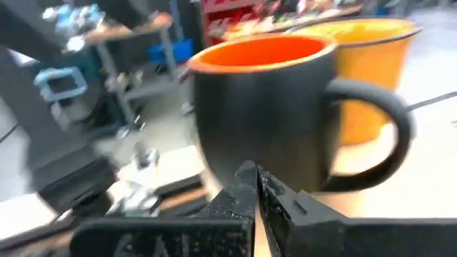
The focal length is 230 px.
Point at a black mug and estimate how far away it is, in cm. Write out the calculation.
Pixel: (270, 92)
Opposite edges: (195, 112), (407, 112)
Apparent size = 407 - 195 = 212 px
True size ≈ 11.7 cm
Depth = focal length * true size / apparent size = 230 * 11.7 / 212 = 12.7 cm
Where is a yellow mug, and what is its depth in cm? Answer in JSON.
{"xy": [367, 35], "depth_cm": 22.6}
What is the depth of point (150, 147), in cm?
212.4
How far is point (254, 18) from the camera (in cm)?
341.8
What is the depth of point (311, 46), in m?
0.16
